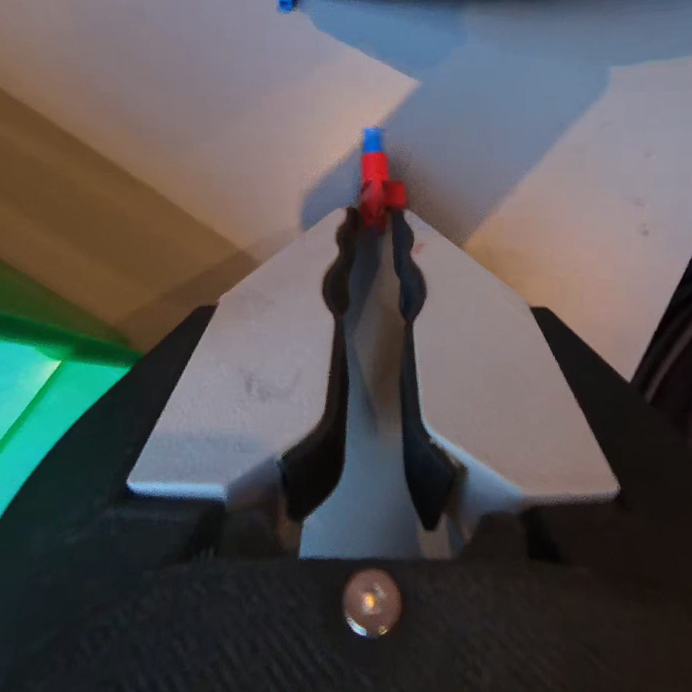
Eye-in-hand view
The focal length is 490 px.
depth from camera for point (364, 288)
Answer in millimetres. About 157 mm
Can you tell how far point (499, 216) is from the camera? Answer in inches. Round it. About 6 in
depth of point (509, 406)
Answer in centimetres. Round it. About 8 cm
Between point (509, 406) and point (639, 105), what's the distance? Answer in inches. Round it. About 6 in
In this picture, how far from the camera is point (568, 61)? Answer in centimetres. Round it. About 16 cm
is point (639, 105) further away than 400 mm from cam No
